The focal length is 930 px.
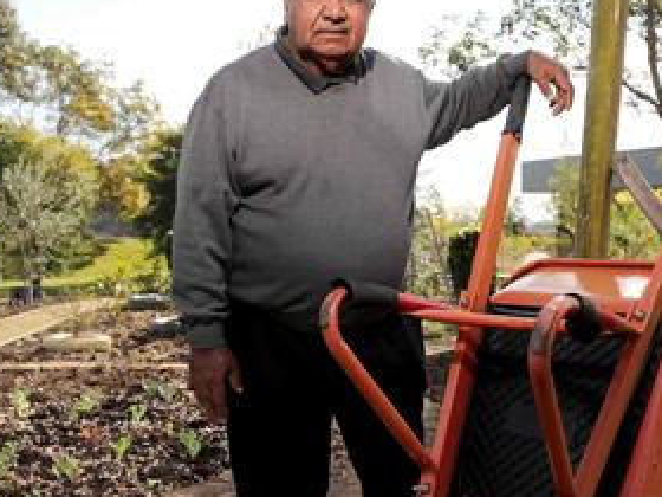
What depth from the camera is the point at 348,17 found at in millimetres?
2060

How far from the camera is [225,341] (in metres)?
2.14

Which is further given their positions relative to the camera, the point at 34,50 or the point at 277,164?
the point at 34,50

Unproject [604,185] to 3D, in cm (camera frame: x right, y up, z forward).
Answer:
(78, 18, 263)

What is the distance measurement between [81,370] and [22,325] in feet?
12.6

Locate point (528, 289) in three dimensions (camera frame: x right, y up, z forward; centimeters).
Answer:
(44, -9, 207)

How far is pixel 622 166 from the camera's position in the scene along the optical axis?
260cm

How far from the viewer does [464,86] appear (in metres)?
2.33

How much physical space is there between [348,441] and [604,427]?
764 mm

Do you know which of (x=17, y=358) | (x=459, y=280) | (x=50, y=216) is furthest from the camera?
(x=50, y=216)

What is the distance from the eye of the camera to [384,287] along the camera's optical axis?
6.63 ft

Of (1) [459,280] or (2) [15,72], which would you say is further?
(2) [15,72]

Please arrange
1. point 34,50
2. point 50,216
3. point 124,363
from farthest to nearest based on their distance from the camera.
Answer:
point 34,50 > point 50,216 > point 124,363

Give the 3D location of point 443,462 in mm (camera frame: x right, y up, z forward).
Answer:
(230, -438, 1879)

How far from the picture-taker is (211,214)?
80.7 inches

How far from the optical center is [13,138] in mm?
23641

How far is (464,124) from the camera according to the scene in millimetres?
2358

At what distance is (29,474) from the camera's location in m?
3.83

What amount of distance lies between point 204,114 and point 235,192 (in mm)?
177

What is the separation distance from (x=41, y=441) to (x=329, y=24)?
2.87 meters

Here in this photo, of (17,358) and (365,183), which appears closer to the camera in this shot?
(365,183)

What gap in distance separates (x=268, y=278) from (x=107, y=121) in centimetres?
2778

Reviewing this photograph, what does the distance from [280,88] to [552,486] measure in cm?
104
